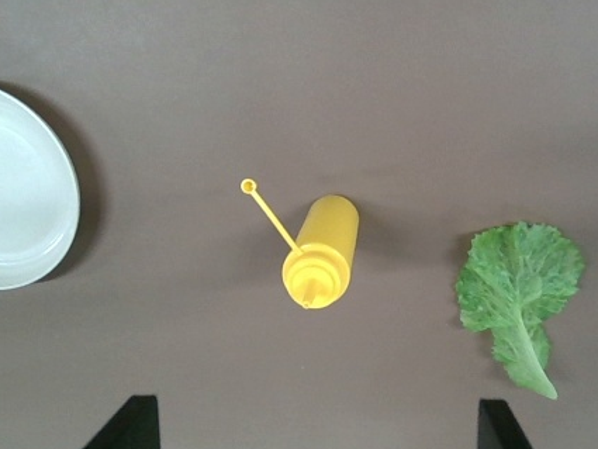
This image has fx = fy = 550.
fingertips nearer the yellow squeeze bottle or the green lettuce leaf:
The yellow squeeze bottle
